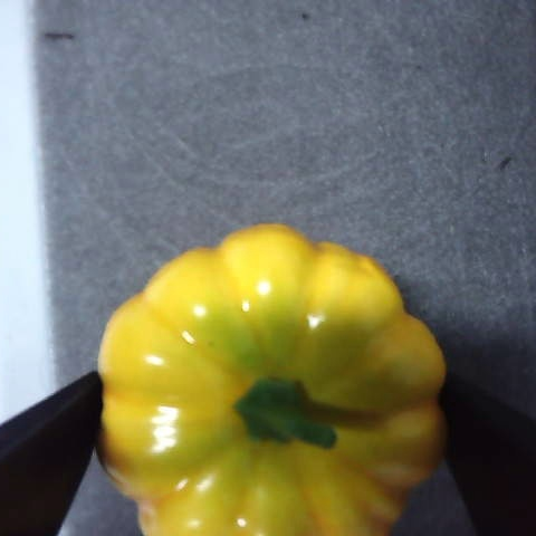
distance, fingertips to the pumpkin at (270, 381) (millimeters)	33
